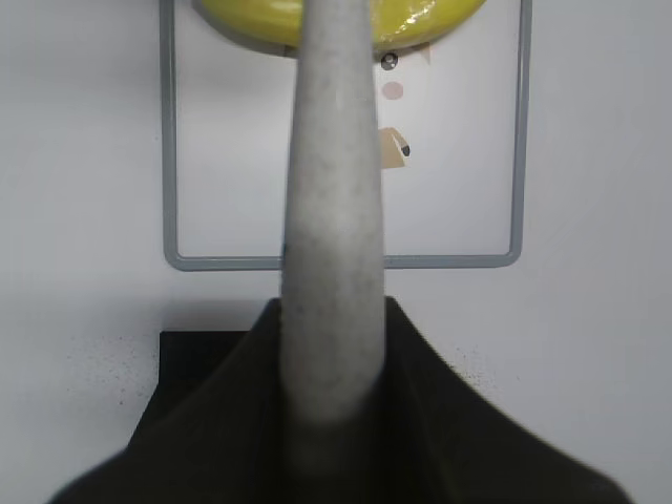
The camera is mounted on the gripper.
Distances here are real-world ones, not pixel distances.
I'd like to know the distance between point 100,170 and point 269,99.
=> 10.6 centimeters
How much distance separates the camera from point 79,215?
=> 30.2 centimeters
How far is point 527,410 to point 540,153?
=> 16.9 centimeters
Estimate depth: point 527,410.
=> 34.5 centimeters
